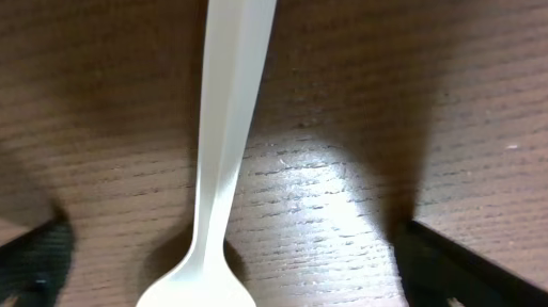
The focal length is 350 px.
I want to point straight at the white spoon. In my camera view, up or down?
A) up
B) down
B
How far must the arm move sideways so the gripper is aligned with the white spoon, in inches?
Left 0.3 inches.
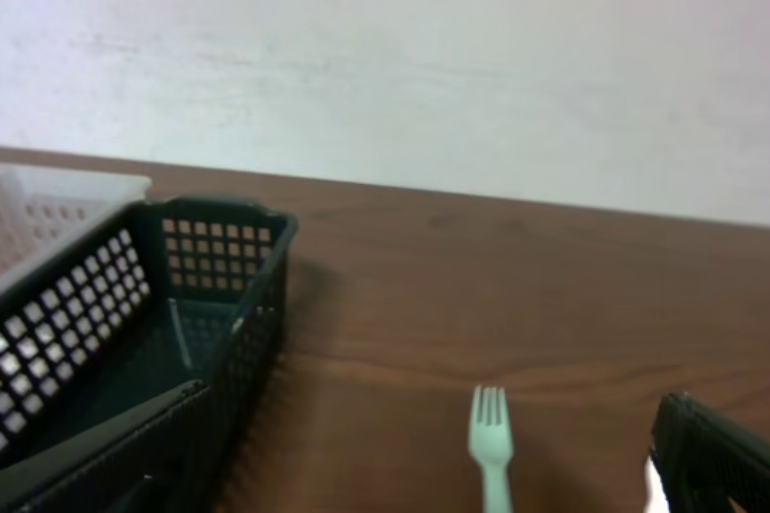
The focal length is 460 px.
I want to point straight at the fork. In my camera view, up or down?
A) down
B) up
A
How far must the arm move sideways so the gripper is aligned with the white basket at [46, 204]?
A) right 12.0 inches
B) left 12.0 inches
B
